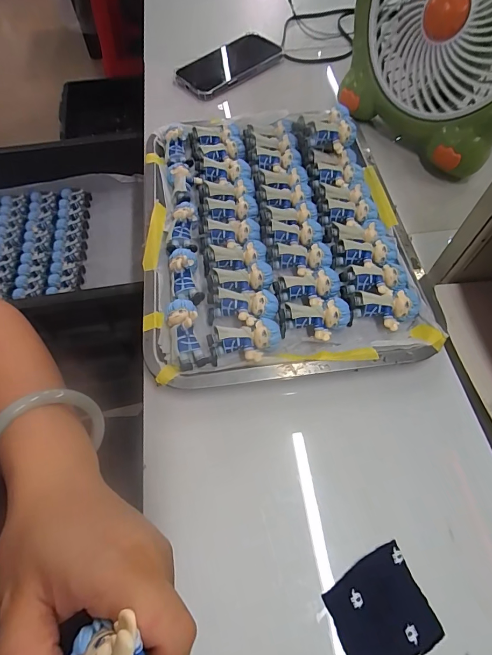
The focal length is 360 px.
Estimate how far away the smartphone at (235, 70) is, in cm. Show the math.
Edge pixels: (183, 88), (273, 42)
True size across the line of sight ≈ 15.3 cm
Size in the image = √((273 - 183)² + (88 - 42)²) = 101 px
Depth = focal length × true size / size in the image = 360 × 15.3 / 101 = 54.5 cm
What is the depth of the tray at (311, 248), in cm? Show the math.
Edge pixels: (142, 331), (446, 333)
True size across the line of sight ≈ 30.4 cm
Size in the image = √((446 - 142)² + (333 - 331)²) = 304 px
Depth = focal length × true size / size in the image = 360 × 30.4 / 304 = 36.0 cm
